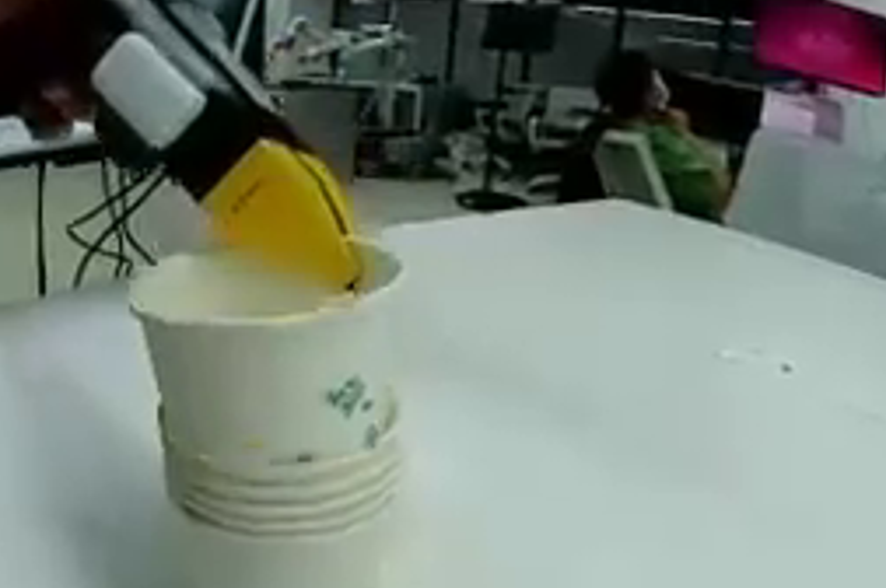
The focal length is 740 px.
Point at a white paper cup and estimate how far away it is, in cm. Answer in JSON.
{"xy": [278, 372], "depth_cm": 16.8}
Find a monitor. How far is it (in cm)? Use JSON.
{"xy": [824, 40], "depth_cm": 244.4}
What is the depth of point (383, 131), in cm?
509.6
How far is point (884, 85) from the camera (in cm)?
243.7
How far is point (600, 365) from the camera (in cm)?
54.5
